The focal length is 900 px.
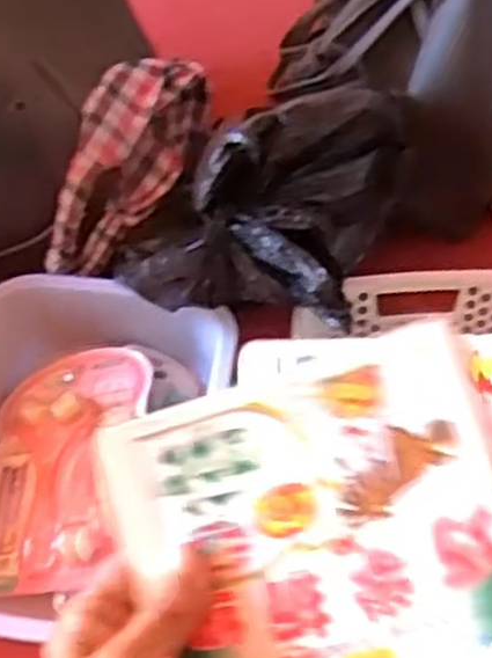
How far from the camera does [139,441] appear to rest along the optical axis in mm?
346

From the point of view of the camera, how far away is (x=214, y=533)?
33.6 centimetres

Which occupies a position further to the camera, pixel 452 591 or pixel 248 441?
pixel 248 441

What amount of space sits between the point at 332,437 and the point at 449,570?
64 millimetres

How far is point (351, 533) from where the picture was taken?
324 mm

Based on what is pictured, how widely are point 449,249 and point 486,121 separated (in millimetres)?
107

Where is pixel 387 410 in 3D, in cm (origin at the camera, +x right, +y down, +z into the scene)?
(5.2, 3.0, 32.8)

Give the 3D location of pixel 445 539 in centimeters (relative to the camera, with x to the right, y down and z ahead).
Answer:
(7.1, 7.4, 31.3)

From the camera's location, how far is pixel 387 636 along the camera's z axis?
1.028 feet

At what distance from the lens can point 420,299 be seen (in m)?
0.714

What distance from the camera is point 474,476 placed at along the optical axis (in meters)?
0.314

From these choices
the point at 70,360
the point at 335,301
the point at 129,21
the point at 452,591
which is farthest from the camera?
the point at 129,21

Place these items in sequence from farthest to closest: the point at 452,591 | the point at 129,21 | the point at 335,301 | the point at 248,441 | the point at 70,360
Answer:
1. the point at 129,21
2. the point at 70,360
3. the point at 335,301
4. the point at 248,441
5. the point at 452,591

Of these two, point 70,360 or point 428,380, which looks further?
point 70,360

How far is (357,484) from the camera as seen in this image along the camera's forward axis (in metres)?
0.326

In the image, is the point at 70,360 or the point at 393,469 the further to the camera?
the point at 70,360

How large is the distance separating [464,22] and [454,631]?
21.72 inches

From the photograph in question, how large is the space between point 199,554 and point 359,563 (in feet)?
0.197

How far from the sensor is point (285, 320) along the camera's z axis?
0.672 meters

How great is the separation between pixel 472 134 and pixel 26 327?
1.304ft

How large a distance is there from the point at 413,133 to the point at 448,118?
0.120ft

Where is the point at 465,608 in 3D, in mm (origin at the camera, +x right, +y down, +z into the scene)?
(77, 98, 306)

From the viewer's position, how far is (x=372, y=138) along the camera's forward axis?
680mm
